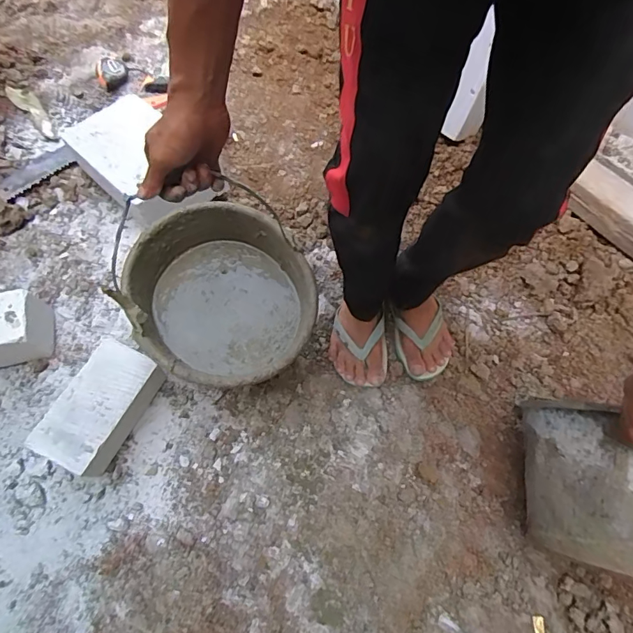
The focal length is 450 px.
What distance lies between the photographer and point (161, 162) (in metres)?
0.474

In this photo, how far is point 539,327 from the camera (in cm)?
91.8

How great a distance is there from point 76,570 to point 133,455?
173mm

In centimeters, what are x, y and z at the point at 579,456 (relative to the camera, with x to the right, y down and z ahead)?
(34.2, 18.2, 58.3)

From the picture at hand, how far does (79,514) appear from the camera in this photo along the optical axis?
0.704 meters

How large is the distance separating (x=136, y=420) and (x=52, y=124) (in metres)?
0.791

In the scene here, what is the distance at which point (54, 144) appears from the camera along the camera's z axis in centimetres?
106.9

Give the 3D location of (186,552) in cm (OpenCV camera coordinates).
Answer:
(-19.5, 35.5, 67.4)

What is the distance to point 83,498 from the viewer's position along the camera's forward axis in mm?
718

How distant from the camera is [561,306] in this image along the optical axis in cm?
93.9

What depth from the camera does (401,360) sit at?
0.829 metres

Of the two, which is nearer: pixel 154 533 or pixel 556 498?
pixel 556 498

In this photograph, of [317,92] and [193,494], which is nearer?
[193,494]

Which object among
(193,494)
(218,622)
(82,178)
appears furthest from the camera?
(82,178)

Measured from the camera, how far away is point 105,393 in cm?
69.0

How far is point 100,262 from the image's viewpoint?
0.910 m

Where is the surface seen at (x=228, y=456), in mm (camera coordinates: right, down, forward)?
(-149, 237, 759)

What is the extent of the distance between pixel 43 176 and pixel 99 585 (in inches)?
33.80

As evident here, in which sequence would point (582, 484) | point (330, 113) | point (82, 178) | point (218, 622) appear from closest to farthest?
point (582, 484) < point (218, 622) < point (82, 178) < point (330, 113)

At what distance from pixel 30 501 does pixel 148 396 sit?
0.769 ft

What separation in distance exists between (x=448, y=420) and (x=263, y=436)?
330 millimetres

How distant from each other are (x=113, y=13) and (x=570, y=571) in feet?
5.589

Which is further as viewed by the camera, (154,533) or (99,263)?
(99,263)
